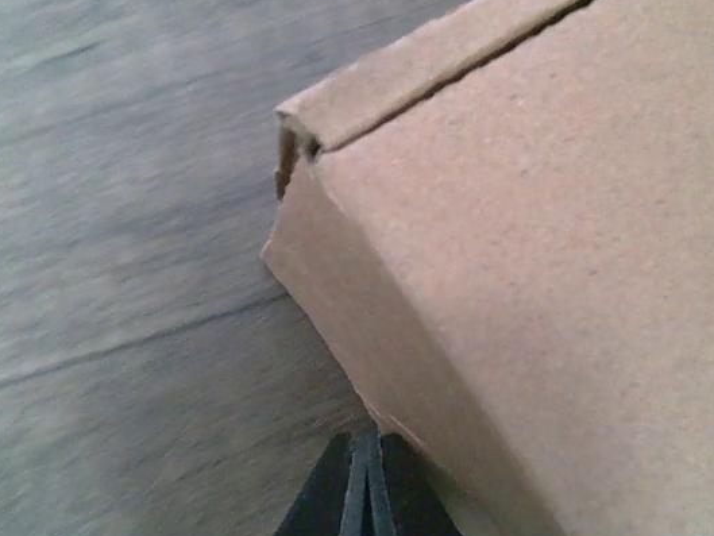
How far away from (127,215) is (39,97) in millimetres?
28

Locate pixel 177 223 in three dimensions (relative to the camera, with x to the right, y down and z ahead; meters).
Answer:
(-0.034, -0.009, 0.101)

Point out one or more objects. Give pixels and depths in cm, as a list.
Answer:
- paper box [575, 261]: 5.5 cm

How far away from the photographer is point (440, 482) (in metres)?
0.081

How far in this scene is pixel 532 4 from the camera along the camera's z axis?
0.061 metres

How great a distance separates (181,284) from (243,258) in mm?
13

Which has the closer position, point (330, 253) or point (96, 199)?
point (330, 253)

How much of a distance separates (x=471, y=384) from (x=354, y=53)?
84 mm

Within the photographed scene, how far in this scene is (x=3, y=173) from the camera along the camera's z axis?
0.097 m

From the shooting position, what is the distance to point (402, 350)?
0.063 meters

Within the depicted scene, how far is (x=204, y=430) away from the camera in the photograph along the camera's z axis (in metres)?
0.096

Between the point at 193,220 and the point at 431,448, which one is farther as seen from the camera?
the point at 193,220

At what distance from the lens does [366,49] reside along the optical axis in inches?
4.45

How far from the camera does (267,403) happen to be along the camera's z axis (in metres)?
0.099

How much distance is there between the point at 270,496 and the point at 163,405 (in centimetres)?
2.6

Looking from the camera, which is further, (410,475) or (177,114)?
(177,114)

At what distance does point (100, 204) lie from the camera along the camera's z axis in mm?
99

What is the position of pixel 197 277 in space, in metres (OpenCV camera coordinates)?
(-0.030, 0.002, 0.100)
